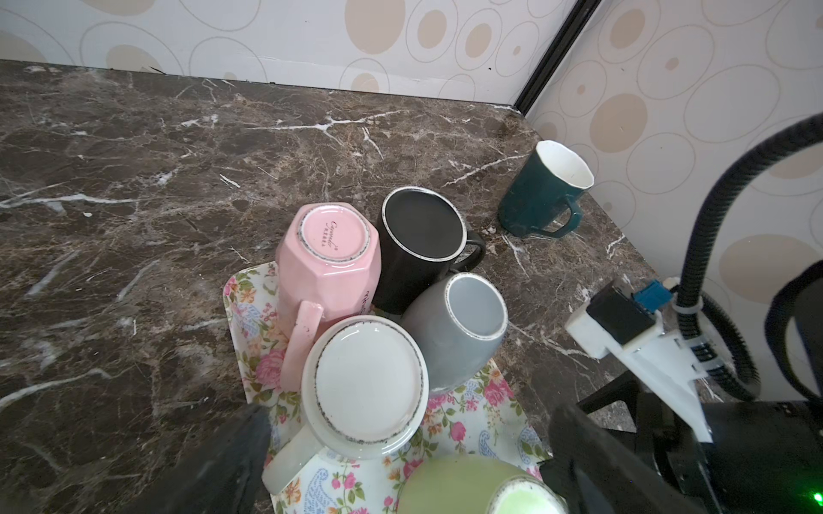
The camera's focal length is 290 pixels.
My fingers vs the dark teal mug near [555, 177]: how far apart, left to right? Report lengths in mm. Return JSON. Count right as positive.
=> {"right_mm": 182}
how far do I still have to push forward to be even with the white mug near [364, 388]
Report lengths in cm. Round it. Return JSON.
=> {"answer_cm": 6}
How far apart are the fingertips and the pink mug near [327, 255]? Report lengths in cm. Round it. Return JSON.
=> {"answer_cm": 12}
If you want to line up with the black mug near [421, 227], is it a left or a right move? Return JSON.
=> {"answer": "right"}
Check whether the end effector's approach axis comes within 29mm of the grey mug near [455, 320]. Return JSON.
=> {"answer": false}
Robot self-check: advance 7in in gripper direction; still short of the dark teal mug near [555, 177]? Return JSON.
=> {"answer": true}
